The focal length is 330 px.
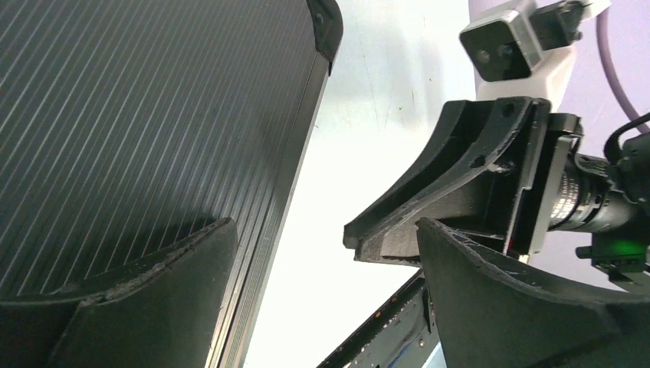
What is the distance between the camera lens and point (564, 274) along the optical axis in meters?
0.745

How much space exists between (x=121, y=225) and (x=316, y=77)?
128 millimetres

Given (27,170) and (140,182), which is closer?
(27,170)

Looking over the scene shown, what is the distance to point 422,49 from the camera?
0.517m

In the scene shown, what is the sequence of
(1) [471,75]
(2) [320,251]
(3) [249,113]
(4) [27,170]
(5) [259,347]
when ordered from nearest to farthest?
(4) [27,170] < (3) [249,113] < (5) [259,347] < (2) [320,251] < (1) [471,75]

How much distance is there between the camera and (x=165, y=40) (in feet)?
0.416

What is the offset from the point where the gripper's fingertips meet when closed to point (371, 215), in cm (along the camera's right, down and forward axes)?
(2.7, 0.0, 3.7)

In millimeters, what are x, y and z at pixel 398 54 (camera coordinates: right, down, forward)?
(101, -182, 458)

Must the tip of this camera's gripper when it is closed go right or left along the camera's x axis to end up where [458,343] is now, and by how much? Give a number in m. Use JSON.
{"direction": "right", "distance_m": 0.043}

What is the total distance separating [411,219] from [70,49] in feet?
0.513

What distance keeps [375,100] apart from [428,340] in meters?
0.373

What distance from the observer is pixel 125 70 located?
116mm

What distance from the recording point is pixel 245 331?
154 mm

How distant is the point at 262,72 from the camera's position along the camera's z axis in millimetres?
163

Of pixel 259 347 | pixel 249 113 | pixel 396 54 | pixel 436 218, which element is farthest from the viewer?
pixel 396 54

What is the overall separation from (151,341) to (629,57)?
84.4 cm

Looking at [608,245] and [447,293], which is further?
[608,245]

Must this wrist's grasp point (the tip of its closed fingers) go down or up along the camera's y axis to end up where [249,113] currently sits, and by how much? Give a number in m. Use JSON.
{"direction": "up", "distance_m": 0.052}

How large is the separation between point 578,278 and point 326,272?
69.1 centimetres

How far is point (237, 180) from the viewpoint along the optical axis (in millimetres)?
151

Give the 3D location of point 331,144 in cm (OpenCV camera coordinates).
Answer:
(0.5, -4.3, 35.1)

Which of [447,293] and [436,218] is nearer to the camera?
[447,293]

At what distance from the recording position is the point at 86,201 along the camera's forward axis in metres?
0.107

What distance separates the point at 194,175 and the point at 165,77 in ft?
0.131

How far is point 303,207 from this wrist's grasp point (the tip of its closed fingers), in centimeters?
17.0

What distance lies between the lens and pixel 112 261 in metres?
0.113

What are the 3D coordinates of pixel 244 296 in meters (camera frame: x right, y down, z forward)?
(-0.038, 0.052, 0.154)
